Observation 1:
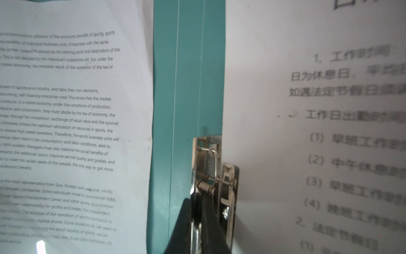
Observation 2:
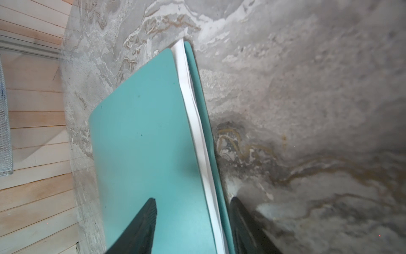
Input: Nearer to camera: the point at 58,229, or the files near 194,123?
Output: The files near 194,123
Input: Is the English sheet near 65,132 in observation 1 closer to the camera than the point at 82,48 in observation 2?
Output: Yes
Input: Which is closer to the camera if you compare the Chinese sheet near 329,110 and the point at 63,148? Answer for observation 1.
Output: The Chinese sheet near 329,110
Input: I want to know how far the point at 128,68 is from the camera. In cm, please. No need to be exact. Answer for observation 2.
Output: 18cm
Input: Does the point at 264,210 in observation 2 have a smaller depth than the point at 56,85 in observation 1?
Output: Yes
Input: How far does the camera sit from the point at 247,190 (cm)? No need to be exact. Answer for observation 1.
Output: 8cm
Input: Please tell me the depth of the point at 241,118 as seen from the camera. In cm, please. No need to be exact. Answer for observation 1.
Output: 8cm
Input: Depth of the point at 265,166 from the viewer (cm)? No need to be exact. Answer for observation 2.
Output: 8cm
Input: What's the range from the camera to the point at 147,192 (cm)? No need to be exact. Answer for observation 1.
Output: 12cm
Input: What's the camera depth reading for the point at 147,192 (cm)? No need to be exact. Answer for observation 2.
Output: 15cm
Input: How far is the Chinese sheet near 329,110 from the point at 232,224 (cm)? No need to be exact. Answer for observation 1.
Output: 8cm
